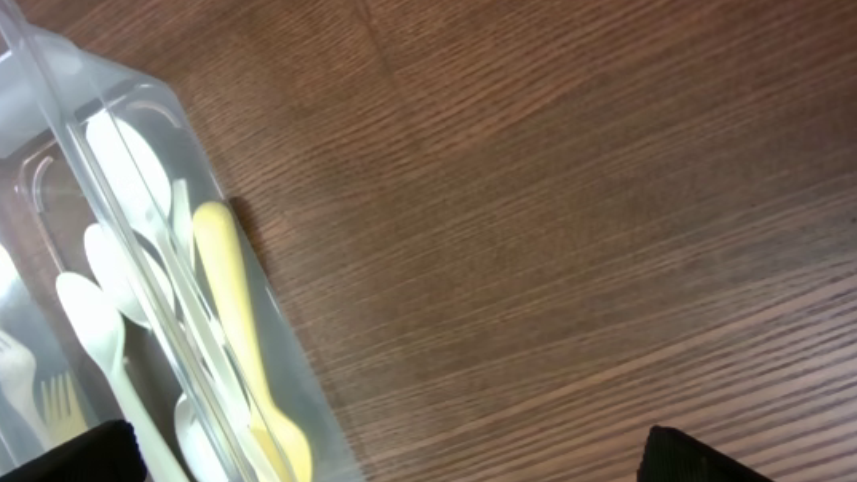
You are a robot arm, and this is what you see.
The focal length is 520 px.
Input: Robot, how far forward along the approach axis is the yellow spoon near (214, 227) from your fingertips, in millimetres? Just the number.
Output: 159
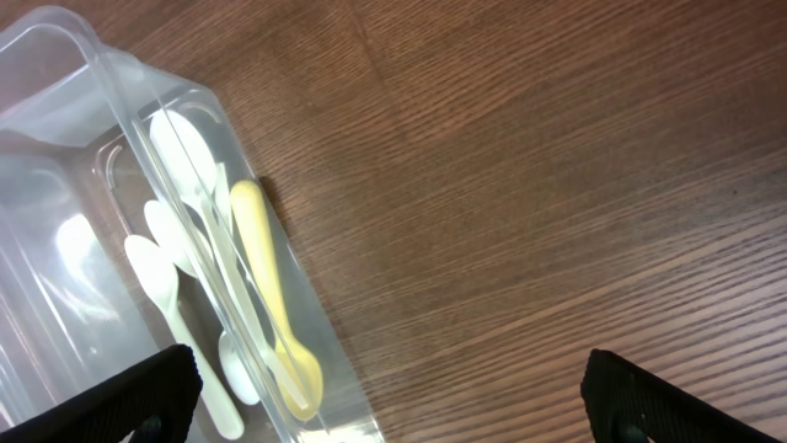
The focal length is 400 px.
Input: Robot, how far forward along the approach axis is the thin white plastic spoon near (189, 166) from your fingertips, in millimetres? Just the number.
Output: 166
